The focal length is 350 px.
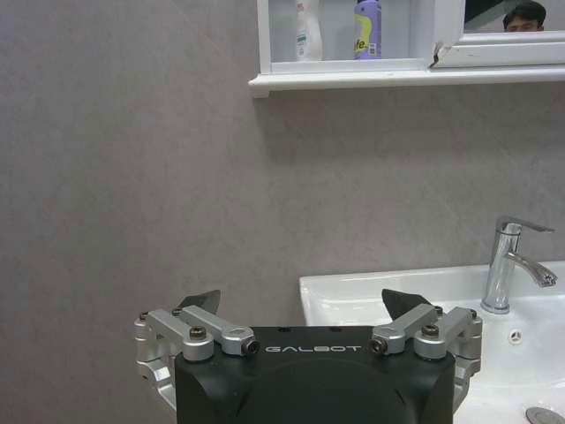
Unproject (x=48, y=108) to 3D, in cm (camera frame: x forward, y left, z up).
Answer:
(63.6, 43.2, 20.0)

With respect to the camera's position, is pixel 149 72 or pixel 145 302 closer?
pixel 149 72

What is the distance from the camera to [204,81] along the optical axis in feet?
2.107

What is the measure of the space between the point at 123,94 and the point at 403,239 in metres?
0.619

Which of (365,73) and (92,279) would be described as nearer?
(365,73)

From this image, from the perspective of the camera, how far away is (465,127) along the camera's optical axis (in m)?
0.685

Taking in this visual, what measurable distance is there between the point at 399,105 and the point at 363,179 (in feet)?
0.514

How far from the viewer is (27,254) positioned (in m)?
0.689

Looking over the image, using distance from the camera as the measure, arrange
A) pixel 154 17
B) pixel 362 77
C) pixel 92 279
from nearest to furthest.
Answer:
pixel 362 77, pixel 154 17, pixel 92 279

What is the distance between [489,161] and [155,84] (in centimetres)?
66.9

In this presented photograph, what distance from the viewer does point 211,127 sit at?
66.1 centimetres

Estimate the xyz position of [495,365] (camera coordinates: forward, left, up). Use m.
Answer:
(0.644, -0.395, -0.277)

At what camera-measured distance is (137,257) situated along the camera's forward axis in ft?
2.318

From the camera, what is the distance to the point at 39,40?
612 millimetres

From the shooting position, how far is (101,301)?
28.38 inches

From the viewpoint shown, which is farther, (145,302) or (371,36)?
(145,302)

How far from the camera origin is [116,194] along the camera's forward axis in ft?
2.219

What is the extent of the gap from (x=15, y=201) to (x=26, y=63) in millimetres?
257

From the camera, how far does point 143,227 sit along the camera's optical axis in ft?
2.276

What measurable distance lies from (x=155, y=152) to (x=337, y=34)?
406 millimetres

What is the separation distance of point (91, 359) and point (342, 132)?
713mm

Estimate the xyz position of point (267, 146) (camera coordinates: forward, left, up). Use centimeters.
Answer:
(67.4, 3.1, 13.6)

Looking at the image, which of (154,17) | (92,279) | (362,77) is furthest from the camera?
(92,279)
